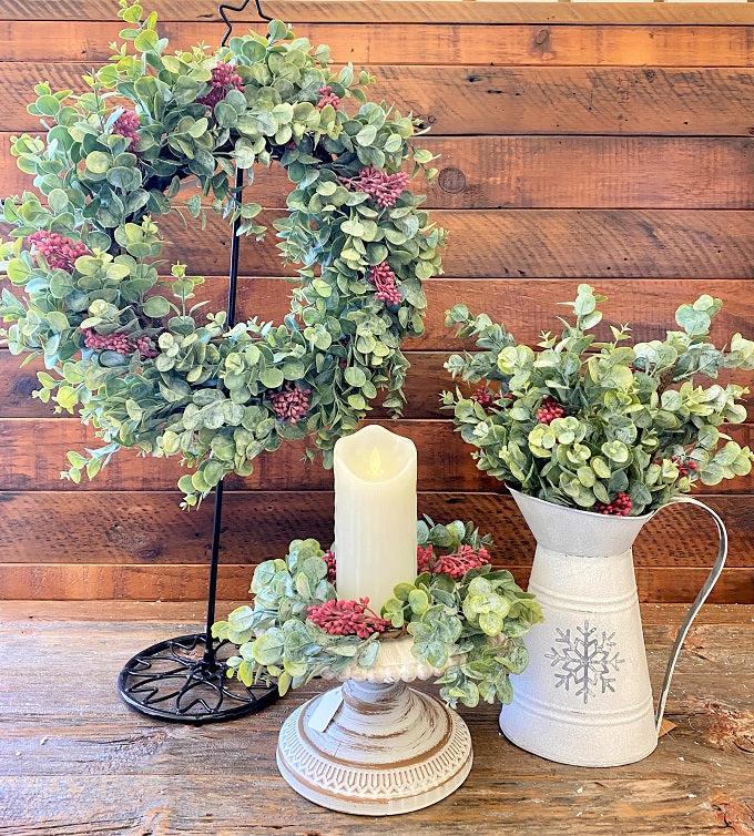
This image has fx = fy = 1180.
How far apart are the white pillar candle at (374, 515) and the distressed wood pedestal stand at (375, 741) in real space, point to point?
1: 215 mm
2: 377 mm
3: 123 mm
1
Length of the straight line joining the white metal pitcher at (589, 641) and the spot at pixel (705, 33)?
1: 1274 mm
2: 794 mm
2
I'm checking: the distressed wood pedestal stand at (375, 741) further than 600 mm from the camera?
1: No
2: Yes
2
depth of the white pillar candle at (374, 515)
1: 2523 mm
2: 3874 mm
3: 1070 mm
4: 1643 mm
3
